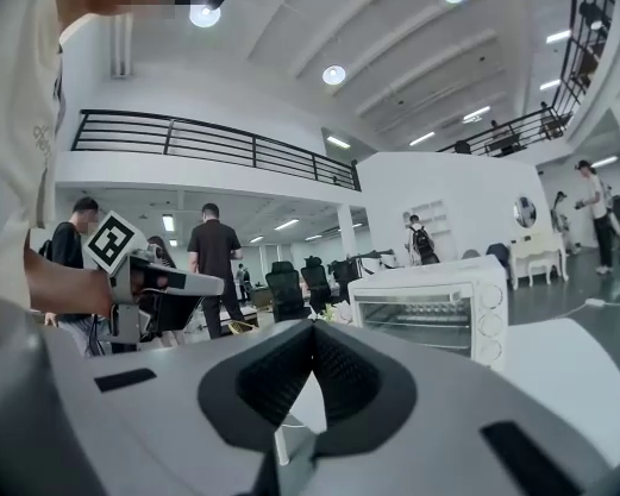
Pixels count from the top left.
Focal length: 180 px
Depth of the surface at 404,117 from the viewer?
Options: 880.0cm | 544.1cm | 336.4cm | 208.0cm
544.1cm

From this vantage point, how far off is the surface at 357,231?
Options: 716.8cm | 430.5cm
716.8cm

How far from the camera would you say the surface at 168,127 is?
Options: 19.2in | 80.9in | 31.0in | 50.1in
80.9in

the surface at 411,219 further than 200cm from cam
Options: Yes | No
Yes

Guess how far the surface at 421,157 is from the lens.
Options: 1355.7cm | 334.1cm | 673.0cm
334.1cm

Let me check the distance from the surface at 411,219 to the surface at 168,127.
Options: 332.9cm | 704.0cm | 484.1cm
484.1cm

